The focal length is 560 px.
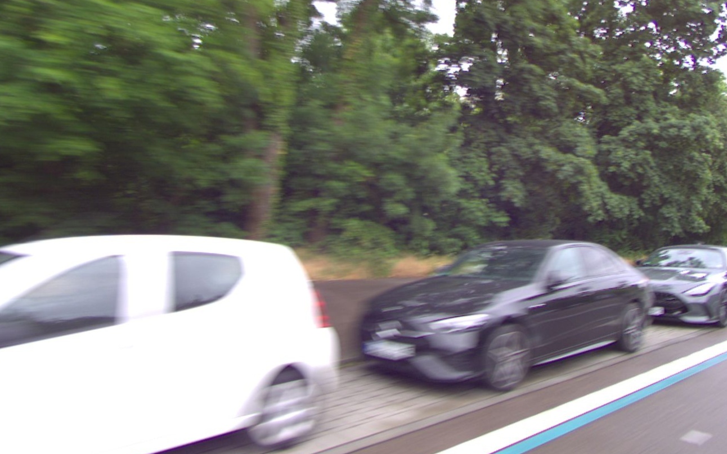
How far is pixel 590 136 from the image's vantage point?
20.4 m

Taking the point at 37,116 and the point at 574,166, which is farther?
the point at 574,166

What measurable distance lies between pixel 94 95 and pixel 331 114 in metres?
6.56

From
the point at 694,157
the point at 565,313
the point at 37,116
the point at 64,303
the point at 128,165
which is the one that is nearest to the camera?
the point at 64,303

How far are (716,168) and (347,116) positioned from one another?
19.0 metres

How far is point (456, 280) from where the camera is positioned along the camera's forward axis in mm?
6115

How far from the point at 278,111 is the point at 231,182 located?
96.4 inches

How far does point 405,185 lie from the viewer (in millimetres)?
15592

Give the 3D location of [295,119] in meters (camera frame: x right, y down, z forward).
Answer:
(-1.68, -2.54, 13.74)

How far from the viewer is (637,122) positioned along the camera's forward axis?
829 inches

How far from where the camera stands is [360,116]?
1309 centimetres

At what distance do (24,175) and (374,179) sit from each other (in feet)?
26.8

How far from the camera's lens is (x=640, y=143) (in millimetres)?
21964

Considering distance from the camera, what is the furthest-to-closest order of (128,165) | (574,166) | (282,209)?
(574,166) > (282,209) > (128,165)

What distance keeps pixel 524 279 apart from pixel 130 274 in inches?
169

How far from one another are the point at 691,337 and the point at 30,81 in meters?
10.2

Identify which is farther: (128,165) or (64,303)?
(128,165)

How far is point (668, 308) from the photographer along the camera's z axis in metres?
9.26

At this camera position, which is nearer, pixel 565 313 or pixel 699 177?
pixel 565 313

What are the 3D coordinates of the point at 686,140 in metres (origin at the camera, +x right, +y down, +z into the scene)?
(12.17, -3.12, 20.98)

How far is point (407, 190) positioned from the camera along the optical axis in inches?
531

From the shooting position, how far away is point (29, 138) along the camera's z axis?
30.3 feet

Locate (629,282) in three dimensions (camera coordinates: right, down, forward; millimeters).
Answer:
(3433, 698, 7183)
